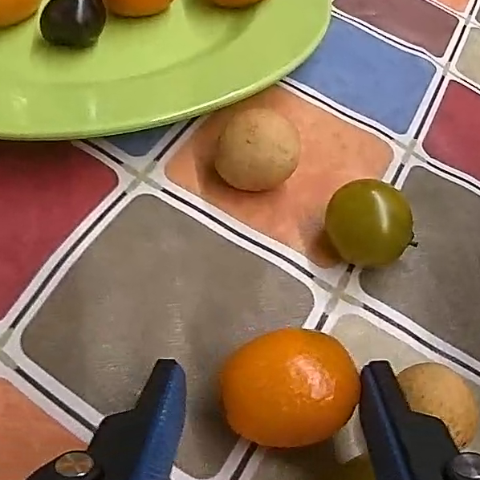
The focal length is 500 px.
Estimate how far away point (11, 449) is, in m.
0.110
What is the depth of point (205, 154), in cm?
17.3
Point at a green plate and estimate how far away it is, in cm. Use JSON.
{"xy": [194, 58], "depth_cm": 19.0}
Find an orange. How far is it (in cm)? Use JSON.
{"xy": [287, 388], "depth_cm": 10.9}
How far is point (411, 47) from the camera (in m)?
0.238
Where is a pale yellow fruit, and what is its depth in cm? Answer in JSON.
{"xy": [257, 152], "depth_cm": 15.3}
